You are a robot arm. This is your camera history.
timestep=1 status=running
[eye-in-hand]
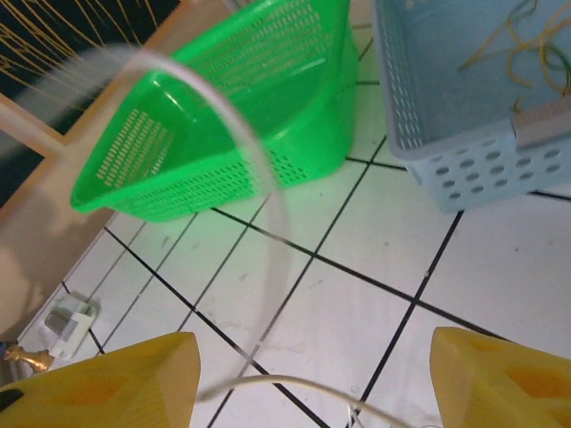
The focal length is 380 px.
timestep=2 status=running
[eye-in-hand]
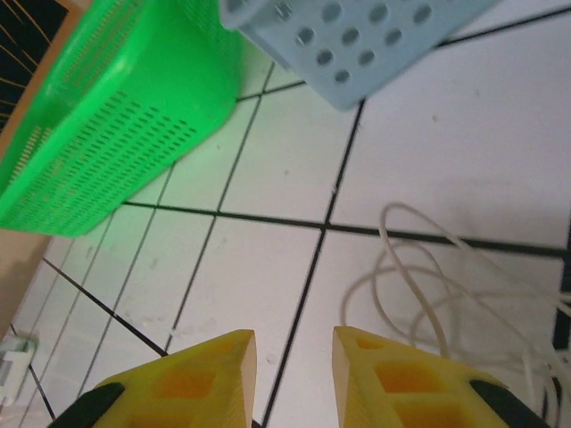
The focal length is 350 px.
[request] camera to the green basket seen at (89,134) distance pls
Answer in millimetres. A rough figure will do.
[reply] 257 millimeters
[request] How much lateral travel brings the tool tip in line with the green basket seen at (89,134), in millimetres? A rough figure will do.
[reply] left: 147 millimeters
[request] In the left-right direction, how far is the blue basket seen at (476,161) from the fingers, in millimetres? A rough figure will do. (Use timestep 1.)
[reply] right: 99 millimeters
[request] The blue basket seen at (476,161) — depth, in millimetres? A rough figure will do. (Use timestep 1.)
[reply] 221 millimeters
